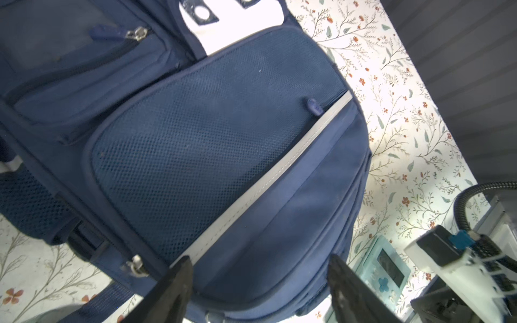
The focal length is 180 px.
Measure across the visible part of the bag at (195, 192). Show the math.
Real size ≈ 30.5 cm
Opposite edges: (65, 240), (367, 130)
Apparent size = √((367 − 65)² + (240 − 130)²) = 321 px
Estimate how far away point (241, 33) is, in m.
0.177
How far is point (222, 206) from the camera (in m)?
0.125
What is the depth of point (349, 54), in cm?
40.4
